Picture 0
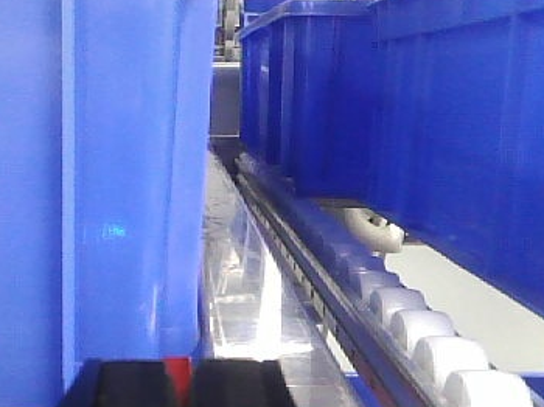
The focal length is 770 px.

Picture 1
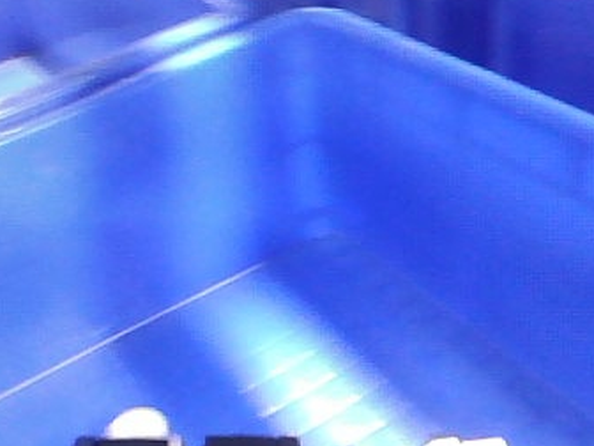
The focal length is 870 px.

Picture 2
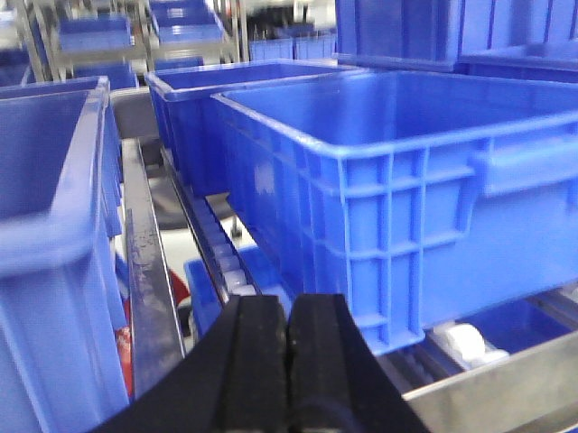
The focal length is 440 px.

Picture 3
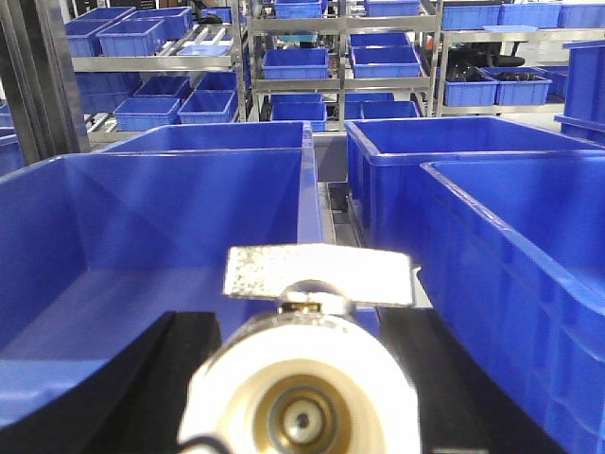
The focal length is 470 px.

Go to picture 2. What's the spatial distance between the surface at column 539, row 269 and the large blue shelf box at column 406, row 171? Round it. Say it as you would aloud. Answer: seventeen centimetres
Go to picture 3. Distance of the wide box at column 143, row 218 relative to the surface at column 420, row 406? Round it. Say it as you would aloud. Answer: fifty-nine centimetres
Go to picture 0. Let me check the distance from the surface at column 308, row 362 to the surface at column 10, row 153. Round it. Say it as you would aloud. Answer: seventeen centimetres
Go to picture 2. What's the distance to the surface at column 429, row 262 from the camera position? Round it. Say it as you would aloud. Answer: thirty-three centimetres
